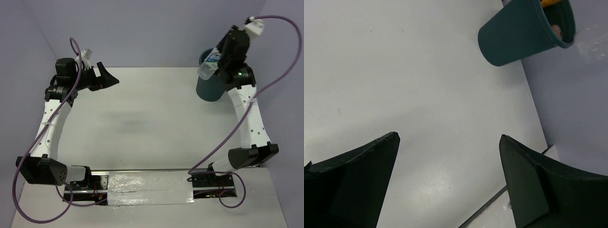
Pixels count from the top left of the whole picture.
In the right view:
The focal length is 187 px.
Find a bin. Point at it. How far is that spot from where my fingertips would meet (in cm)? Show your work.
Where the fingertips would meet: pixel (448, 136), depth ≈ 14.9 cm
Bin: pixel (520, 35), depth ≈ 53.8 cm
Forward = object depth − fingertip depth = 53.8 − 14.9 = 38.9 cm
Right of the fingertips ≈ 19.3 cm
Down from the fingertips ≈ -24.8 cm
Straight-line distance = √(forward² + right² + down²) = √(38.9² + 19.3² + (-24.8)²) = 50.0 cm
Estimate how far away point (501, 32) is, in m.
0.58
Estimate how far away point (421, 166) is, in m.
0.46
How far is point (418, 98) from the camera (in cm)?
48.7
